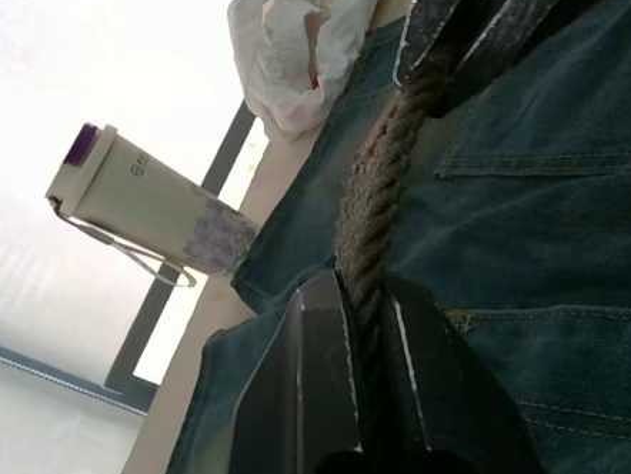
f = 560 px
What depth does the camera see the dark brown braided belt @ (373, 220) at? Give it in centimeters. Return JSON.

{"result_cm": 9}

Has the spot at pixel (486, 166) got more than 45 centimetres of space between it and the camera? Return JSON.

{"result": false}

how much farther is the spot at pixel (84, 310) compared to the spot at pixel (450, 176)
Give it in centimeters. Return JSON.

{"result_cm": 41}

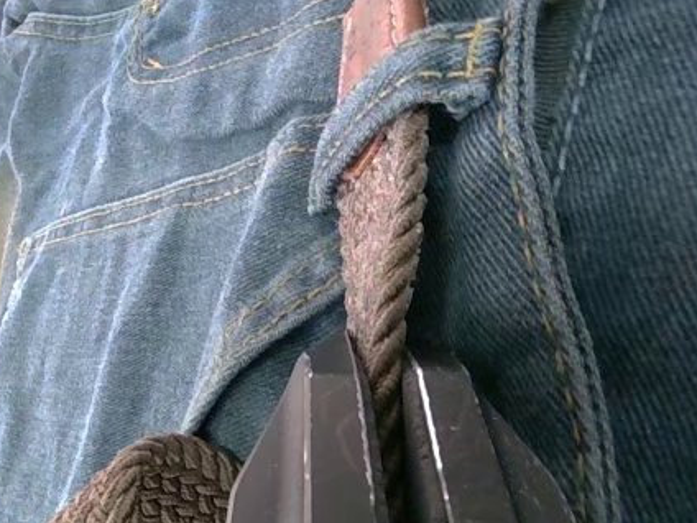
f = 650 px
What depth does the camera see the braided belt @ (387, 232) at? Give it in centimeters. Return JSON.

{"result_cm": 9}

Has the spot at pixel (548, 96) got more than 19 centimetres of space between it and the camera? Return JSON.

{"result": false}

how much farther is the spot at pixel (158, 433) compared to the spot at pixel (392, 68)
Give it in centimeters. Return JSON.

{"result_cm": 6}

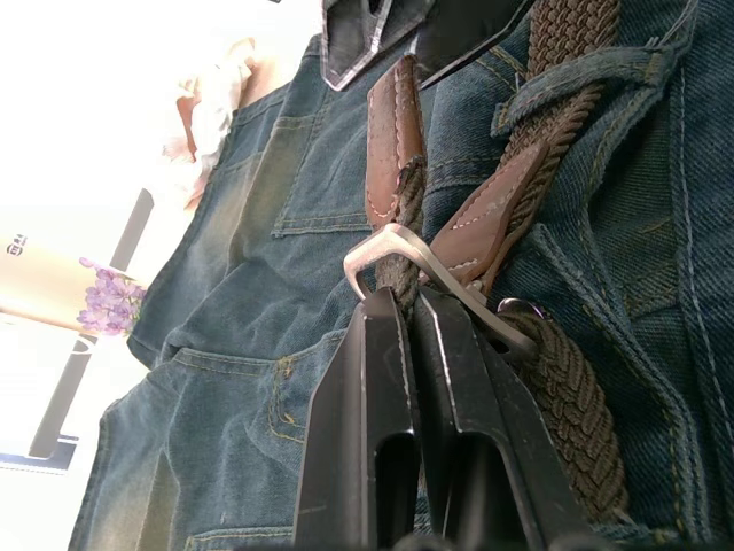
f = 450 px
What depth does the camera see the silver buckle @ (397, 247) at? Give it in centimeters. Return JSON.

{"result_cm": 9}

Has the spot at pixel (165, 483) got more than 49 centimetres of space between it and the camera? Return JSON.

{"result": false}

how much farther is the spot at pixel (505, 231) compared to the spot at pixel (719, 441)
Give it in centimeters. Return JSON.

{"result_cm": 3}

